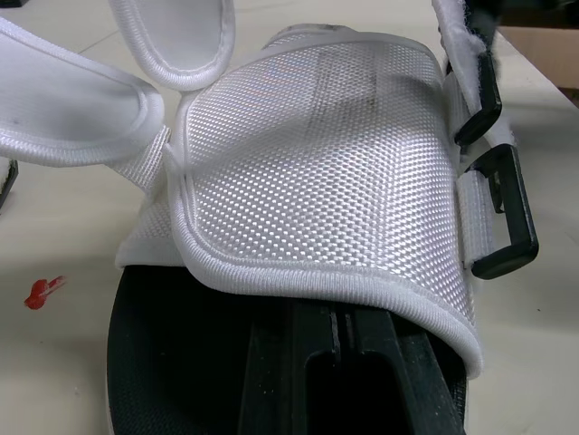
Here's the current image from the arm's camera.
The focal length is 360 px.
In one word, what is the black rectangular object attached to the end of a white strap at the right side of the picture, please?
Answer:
Buckle
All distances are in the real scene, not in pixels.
The spot at pixel column 13, row 130 and the spot at pixel column 422, row 46: distance? Use a full sentence.
Answer:
The 3D distance between the spot at pixel column 13, row 130 and the spot at pixel column 422, row 46 comes to 11.5 cm.
Guess how far the spot at pixel column 510, row 374 is from the lens. Use a full sentence.
Answer:
The spot at pixel column 510, row 374 has a depth from the camera of 9.5 cm.
How far from the camera would you say the spot at pixel column 134, row 52 is? Use a full sentence.
Answer:
The estimated depth of the spot at pixel column 134, row 52 from the camera is 10.6 cm.
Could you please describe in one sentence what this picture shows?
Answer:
A white woven item with loose rounded straps and black buckles, resembling a strapped shoe or sandal with a black base, sits on a pale surface that has a small red mark on it.
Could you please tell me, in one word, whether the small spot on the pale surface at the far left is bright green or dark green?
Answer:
Red
